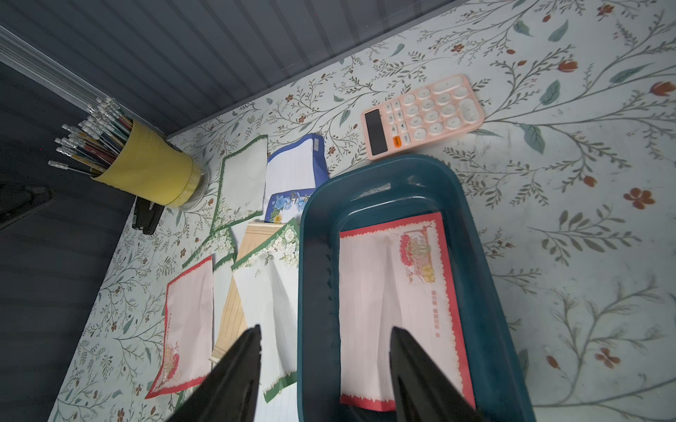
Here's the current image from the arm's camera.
Q1. Sideways and up-down adjustment to point the claw at the pink calculator located at (437, 112)?
A1. right by 13.8 cm and up by 5.5 cm

Q2. Distance the end effector must still advance to draw level with the pink calculator located at (437, 112)?
A2. roughly 25.9 cm

